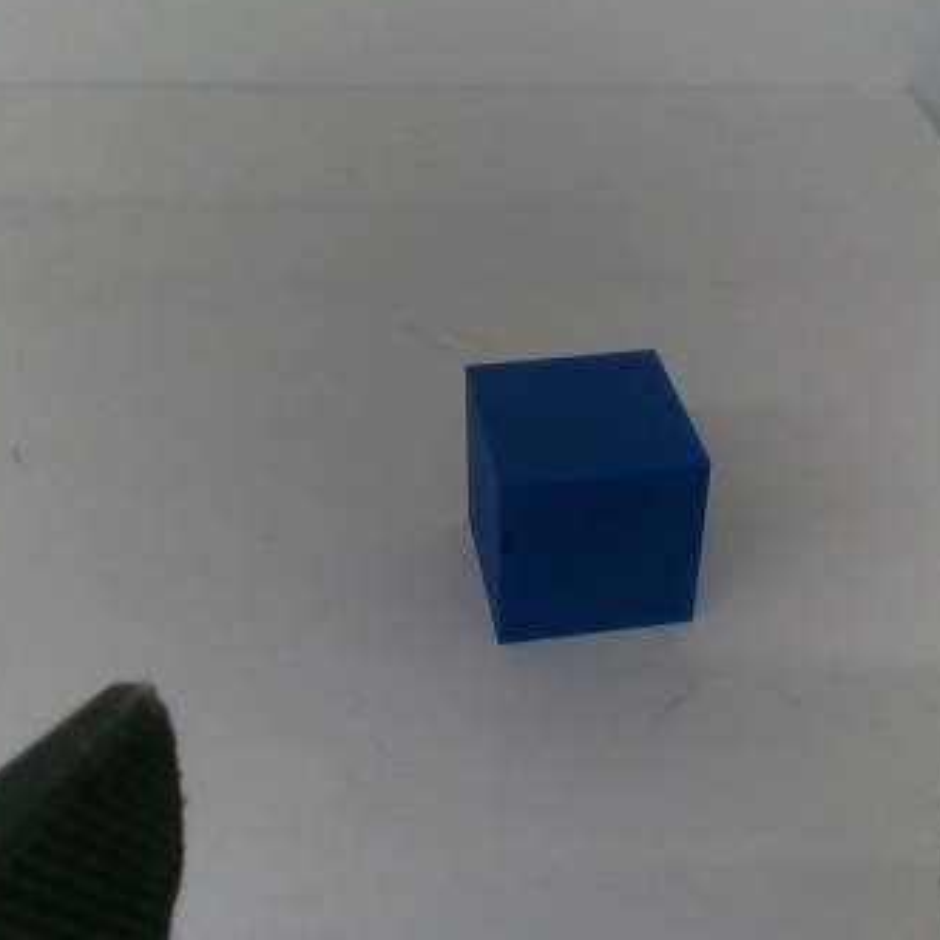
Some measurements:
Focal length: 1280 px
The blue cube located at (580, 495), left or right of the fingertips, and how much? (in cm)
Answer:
1.1 cm to the right.
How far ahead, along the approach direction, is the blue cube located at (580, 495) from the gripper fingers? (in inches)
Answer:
6.5 in.
